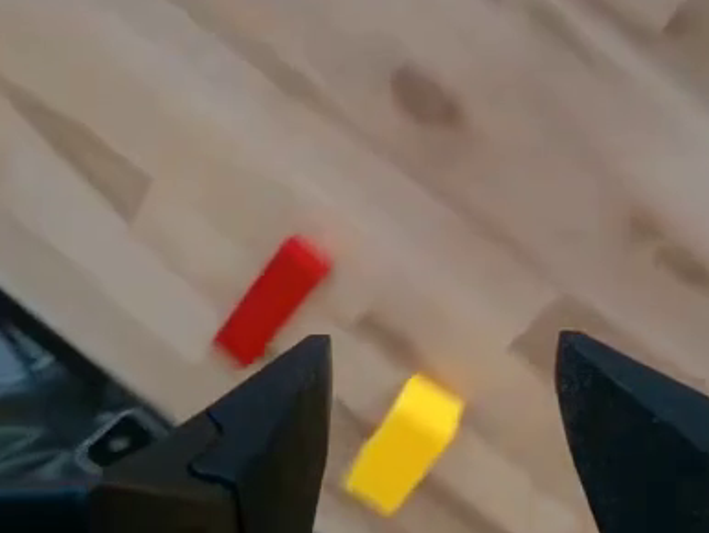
Q: For the hand to aim right at the yellow block located at (408, 443), up or down according to its camera?
A: down
Q: How far do the fingertips need to slide left or right to match up with the yellow block located at (408, 443) in mm?
A: 3 left
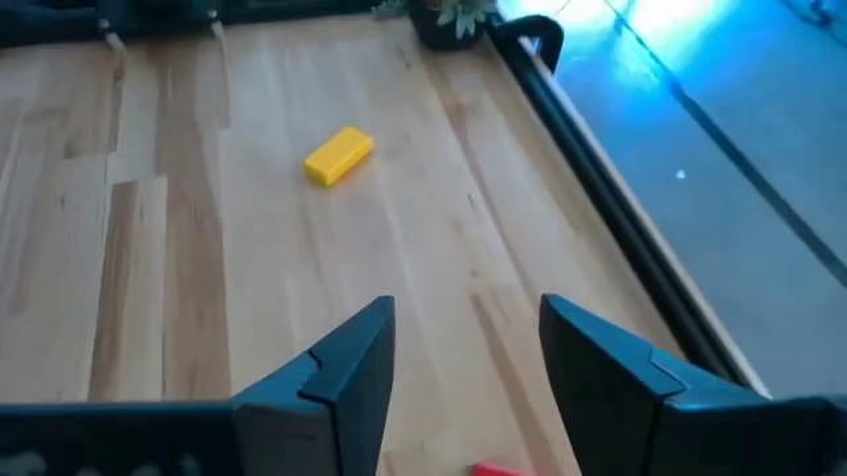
Q: How far do the fingertips need to slide left or right to match up with the small yellow block located at (342, 152) in mm?
A: 92 left
